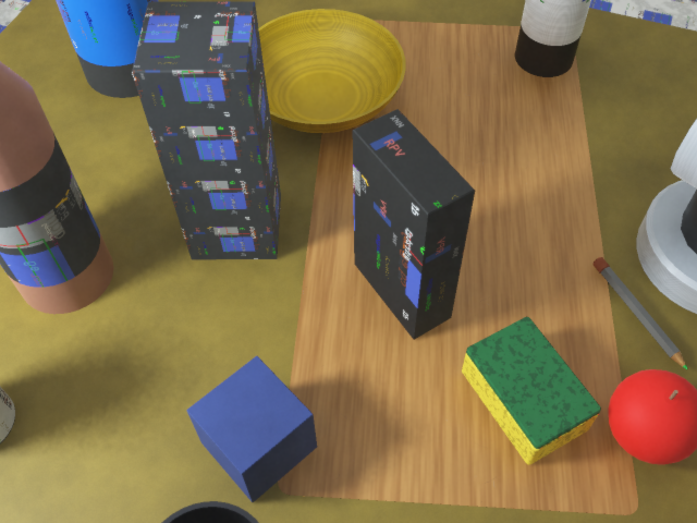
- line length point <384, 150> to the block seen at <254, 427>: 7.8 in
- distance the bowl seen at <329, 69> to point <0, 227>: 14.6 in
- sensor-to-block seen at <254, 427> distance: 19.8 in
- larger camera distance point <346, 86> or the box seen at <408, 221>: point <346, 86>
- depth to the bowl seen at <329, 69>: 30.6 in
